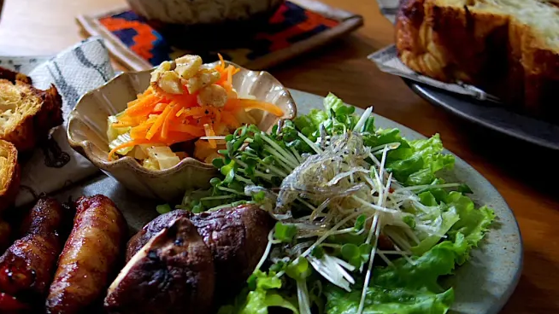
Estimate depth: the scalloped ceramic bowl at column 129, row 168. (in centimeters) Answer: The scalloped ceramic bowl at column 129, row 168 has a depth from the camera of 45.4 cm.
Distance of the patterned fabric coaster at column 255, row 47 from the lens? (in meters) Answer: The patterned fabric coaster at column 255, row 47 appears at a camera distance of 0.592 m.
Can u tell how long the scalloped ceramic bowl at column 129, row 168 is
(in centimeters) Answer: Along its longest axis, the scalloped ceramic bowl at column 129, row 168 measures 9.6 cm.
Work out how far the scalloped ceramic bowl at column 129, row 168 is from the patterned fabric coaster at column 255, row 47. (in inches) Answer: The actual distance between the scalloped ceramic bowl at column 129, row 168 and the patterned fabric coaster at column 255, row 47 is close to 6.4 in.
